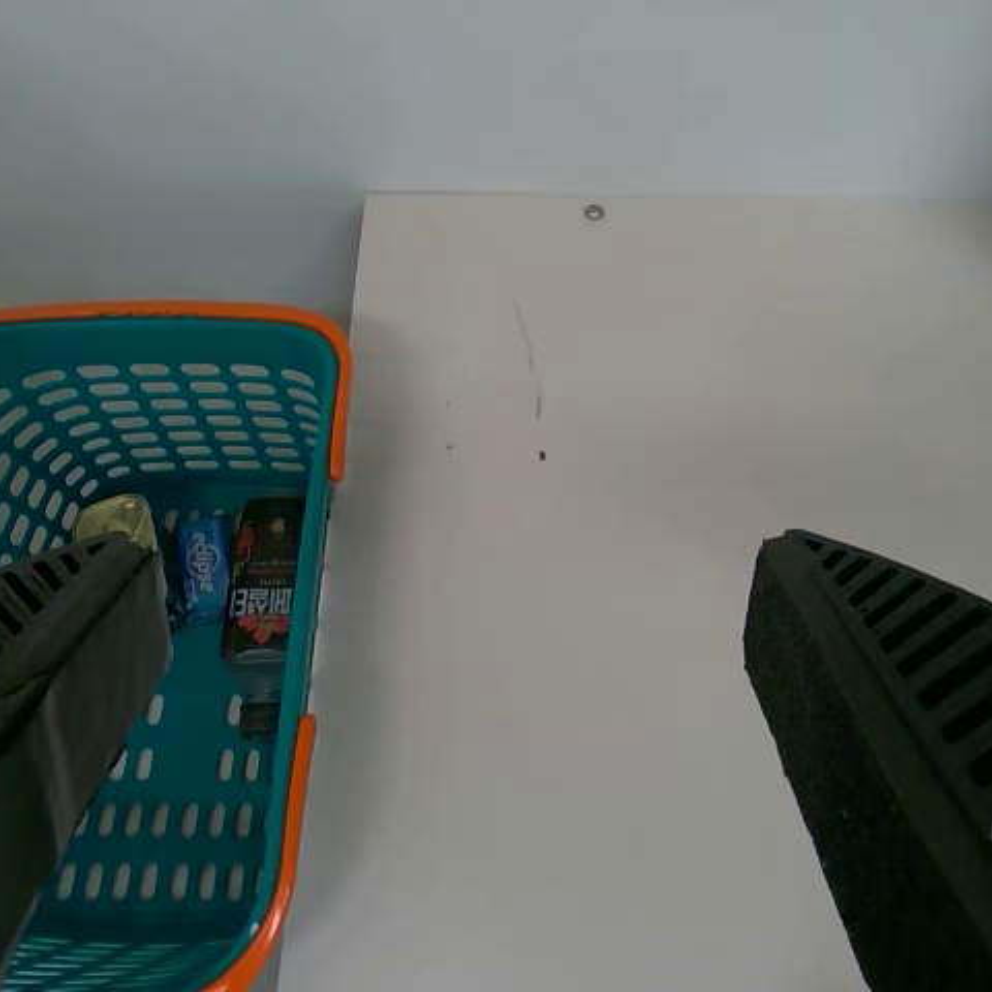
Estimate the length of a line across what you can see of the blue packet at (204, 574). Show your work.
Physical size: about 7.9 cm
Edges: (198, 519), (210, 620)
Size in the image = sqrt((210 - 198)^2 + (620 - 519)^2) = 102 px
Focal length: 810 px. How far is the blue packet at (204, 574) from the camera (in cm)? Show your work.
Distance from the camera = focal length * physical size / size in the image = 810 * 7.9 / 102 = 62.7 cm
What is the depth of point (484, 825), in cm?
40.6
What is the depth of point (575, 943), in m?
0.383
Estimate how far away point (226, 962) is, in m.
0.322
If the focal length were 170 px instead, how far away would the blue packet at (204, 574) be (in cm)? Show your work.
Distance from the camera = focal length * physical size / size in the image = 170 * 7.9 / 102 = 13.2 cm
